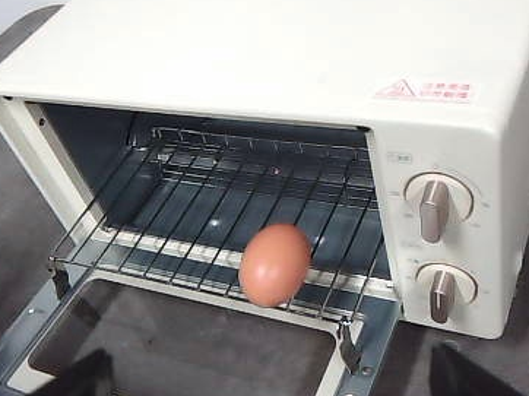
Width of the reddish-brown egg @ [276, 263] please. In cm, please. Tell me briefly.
For the reddish-brown egg @ [276, 263], the width is 4.3cm.
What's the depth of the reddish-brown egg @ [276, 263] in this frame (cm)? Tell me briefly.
The distance from the camera to the reddish-brown egg @ [276, 263] is 42.2cm.
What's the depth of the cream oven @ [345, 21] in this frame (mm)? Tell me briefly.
The distance from the camera to the cream oven @ [345, 21] is 405mm.
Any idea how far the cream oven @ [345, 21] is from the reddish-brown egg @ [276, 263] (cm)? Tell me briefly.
The cream oven @ [345, 21] and the reddish-brown egg @ [276, 263] are 15.7cm apart.
